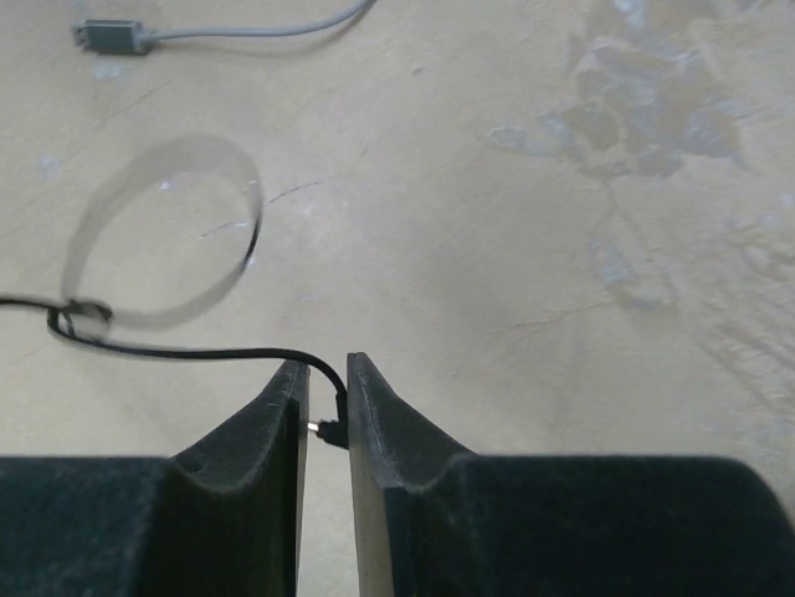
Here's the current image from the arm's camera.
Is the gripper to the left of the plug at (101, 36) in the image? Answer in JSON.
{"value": false}

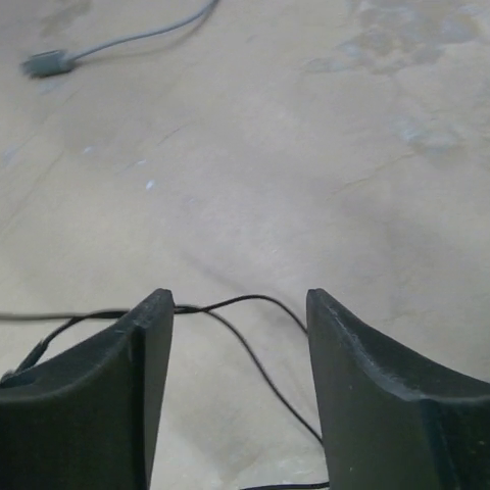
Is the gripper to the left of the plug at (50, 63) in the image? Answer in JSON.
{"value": false}

